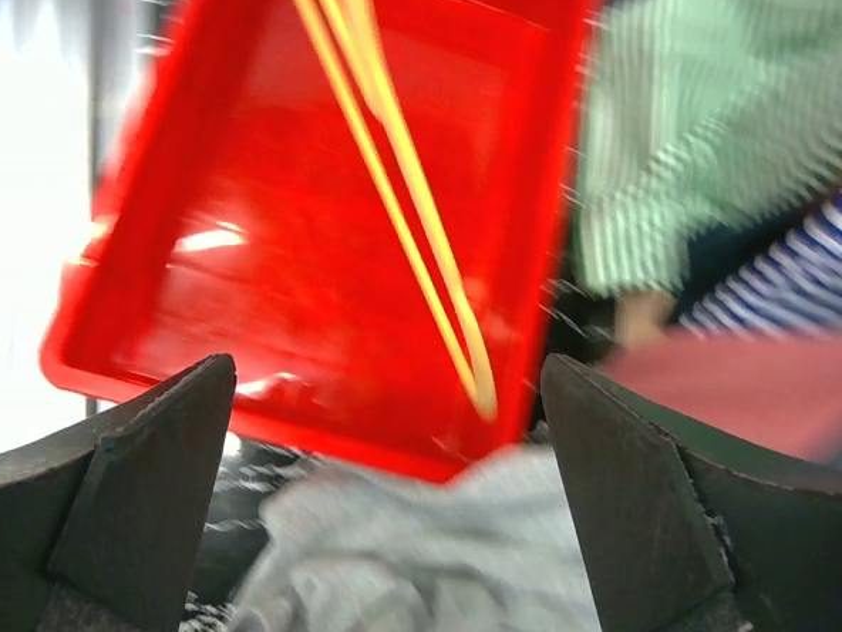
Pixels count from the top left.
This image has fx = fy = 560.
With respect to the gripper, is the blue-and-white striped garment at pixel (787, 291) located on the left or on the right?
Answer: right
How far is the blue-and-white striped garment at pixel (787, 291) from me, looking through this camera?
Answer: 10.0 in
